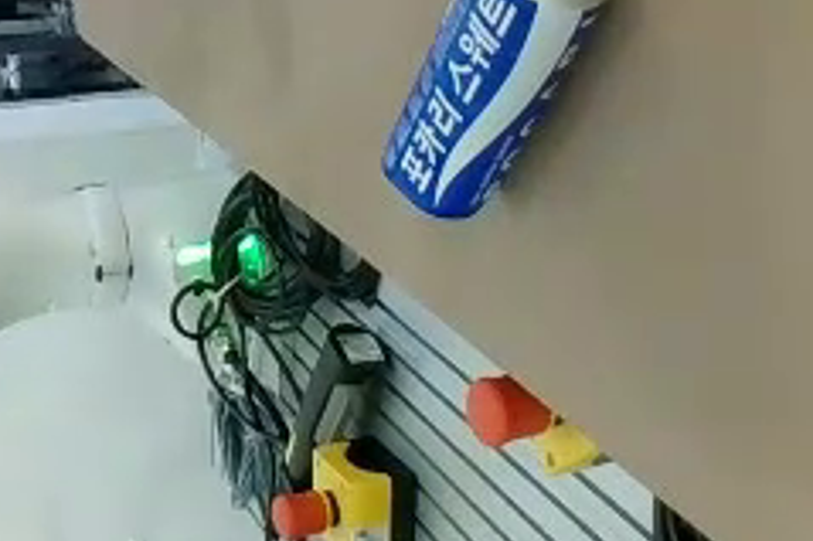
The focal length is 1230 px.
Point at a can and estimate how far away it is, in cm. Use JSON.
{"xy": [525, 5], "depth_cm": 43.3}
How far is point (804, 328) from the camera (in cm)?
38.7
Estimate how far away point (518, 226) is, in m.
0.54
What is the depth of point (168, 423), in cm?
247.0
